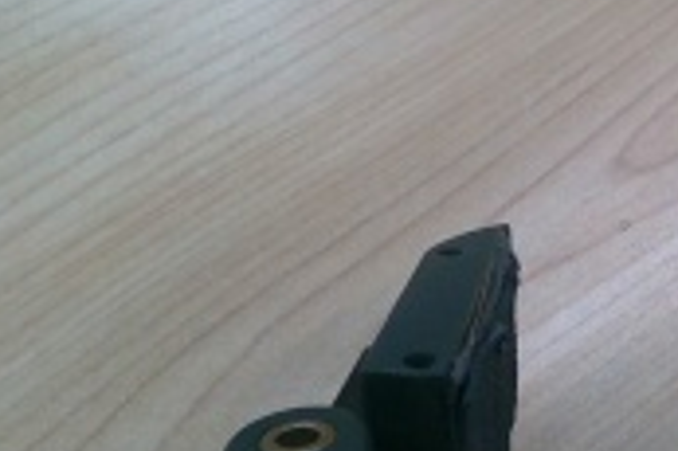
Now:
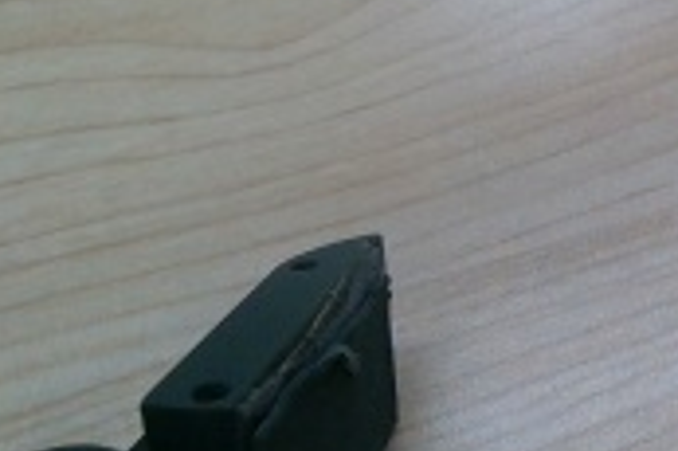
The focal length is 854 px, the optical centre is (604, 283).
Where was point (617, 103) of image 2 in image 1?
out of view
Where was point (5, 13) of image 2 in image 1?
out of view
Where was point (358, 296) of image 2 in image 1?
on the gripper
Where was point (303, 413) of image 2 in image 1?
on the gripper
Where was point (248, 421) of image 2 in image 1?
on the gripper
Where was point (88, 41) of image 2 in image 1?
out of view
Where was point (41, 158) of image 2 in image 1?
out of view
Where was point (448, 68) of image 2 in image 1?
out of view
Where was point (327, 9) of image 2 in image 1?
out of view
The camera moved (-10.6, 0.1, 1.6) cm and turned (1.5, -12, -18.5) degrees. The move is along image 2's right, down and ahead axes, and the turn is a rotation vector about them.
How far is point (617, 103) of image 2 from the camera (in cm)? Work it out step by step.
Match in image 1: out of view, so can't triangulate
Depth by eye: about 12.7 cm
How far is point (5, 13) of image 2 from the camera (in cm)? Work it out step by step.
Match in image 1: out of view, so can't triangulate
Depth by eye: about 13.3 cm
